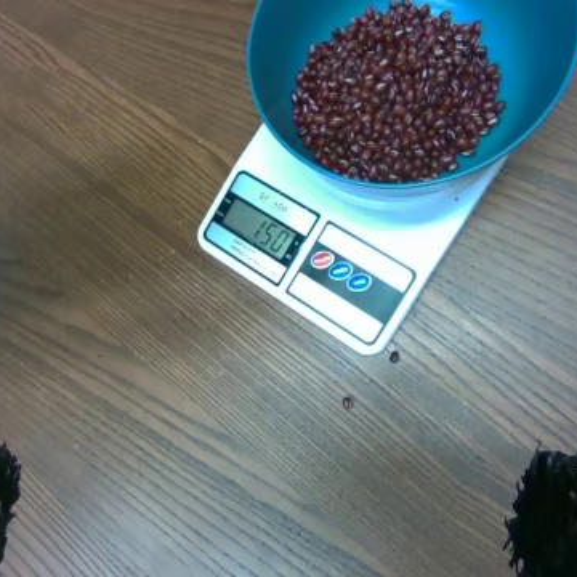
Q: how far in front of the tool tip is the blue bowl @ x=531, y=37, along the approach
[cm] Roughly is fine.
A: About 25 centimeters.
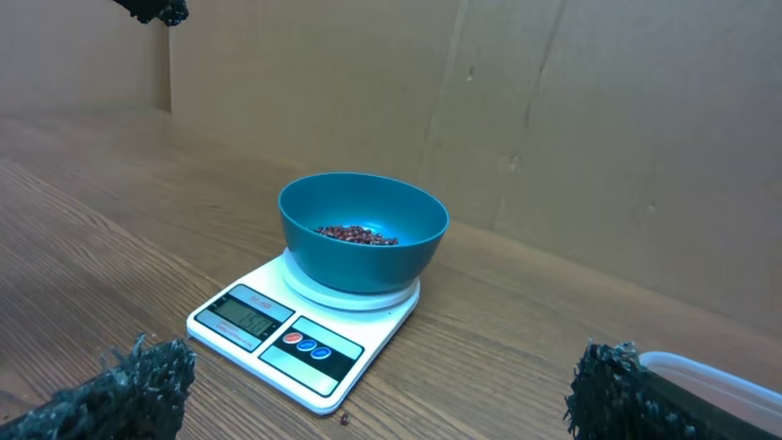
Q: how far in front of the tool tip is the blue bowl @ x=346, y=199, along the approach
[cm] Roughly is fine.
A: About 36 centimeters.
